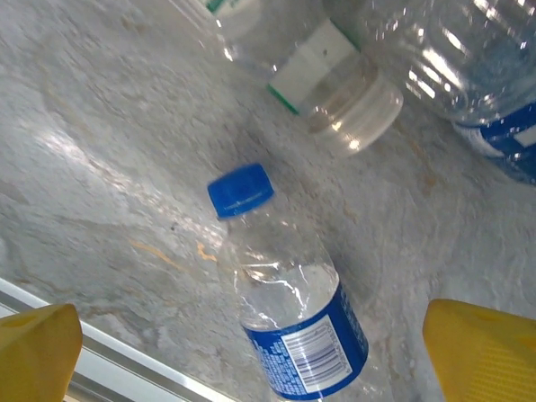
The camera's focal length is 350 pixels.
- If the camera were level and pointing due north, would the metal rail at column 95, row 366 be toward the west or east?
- west
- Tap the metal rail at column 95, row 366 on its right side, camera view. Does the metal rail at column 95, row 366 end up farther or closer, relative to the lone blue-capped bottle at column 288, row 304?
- farther
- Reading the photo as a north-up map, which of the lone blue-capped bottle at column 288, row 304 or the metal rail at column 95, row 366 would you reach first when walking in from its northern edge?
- the lone blue-capped bottle
